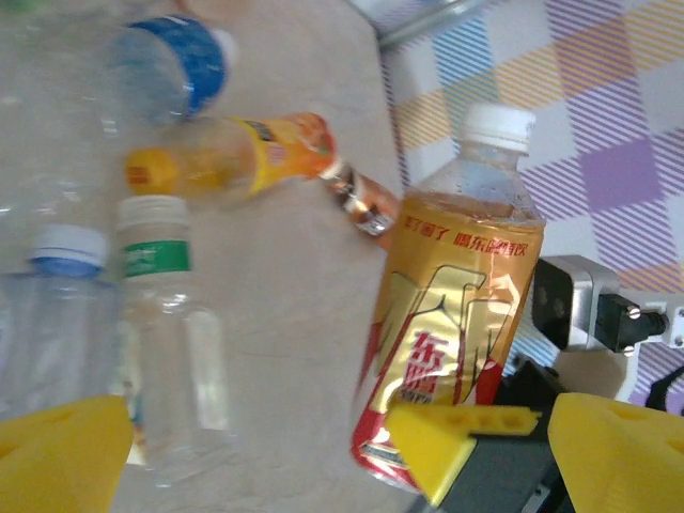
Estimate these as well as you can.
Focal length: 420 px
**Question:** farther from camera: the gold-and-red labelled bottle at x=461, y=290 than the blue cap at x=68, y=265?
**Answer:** no

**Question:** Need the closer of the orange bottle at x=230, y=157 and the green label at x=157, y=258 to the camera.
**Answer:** the green label

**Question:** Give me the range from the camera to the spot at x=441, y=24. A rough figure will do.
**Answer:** about 70 cm

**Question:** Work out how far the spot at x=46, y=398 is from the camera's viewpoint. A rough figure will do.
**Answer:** about 19 cm

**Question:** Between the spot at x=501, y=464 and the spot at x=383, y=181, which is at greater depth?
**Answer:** the spot at x=383, y=181

